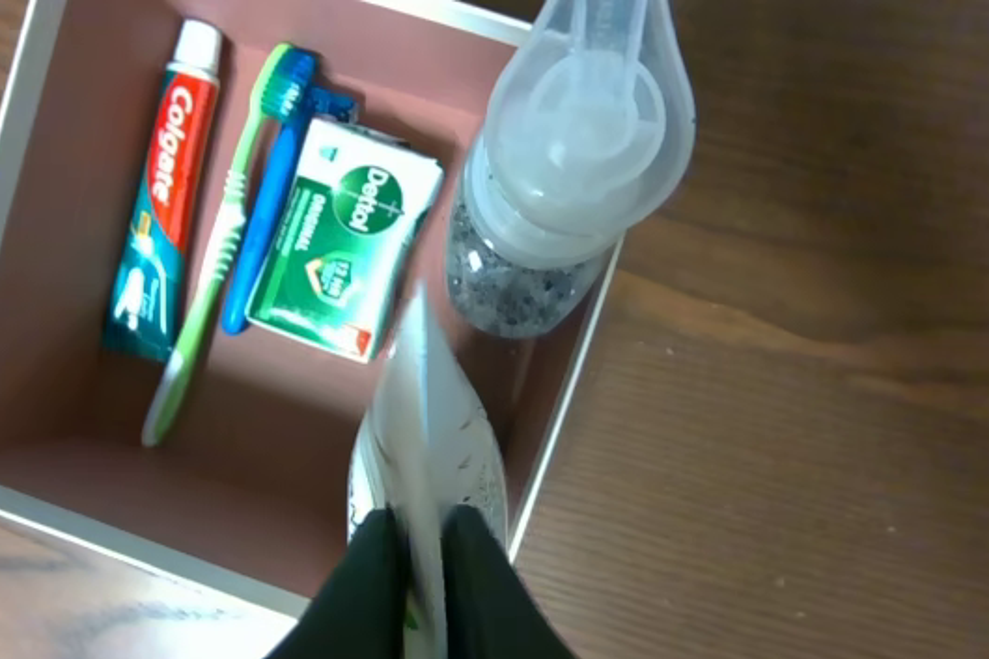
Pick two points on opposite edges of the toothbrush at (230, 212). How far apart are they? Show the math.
True size: about 17.9 cm
Edge pixels: (142, 432), (296, 49)
Apparent size = sqrt((296 - 142)^2 + (432 - 49)^2) = 413 px
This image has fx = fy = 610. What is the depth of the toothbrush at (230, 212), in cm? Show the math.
Depth = focal length * true size / apparent size = 610 * 17.9 / 413 = 26.4 cm
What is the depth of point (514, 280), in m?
0.16
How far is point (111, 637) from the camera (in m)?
0.29
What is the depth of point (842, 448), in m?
0.26
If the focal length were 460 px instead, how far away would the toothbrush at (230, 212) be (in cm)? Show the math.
Depth = focal length * true size / apparent size = 460 * 17.9 / 413 = 19.9 cm
